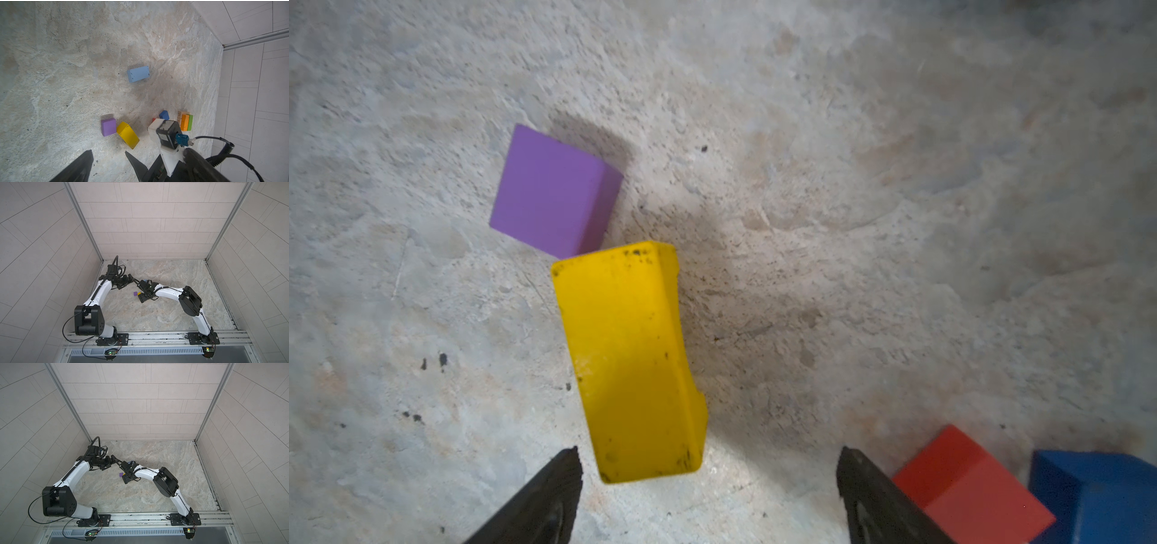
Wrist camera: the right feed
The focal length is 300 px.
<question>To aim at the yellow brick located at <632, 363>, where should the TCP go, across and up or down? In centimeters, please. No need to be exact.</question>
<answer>2 cm left / 4 cm up</answer>
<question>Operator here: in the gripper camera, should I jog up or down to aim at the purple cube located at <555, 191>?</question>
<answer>up</answer>
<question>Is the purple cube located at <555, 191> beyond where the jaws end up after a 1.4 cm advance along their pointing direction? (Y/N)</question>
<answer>Y</answer>
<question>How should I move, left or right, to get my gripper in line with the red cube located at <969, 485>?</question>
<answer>right</answer>
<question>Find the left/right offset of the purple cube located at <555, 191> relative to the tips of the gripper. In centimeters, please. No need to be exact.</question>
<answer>4 cm left</answer>
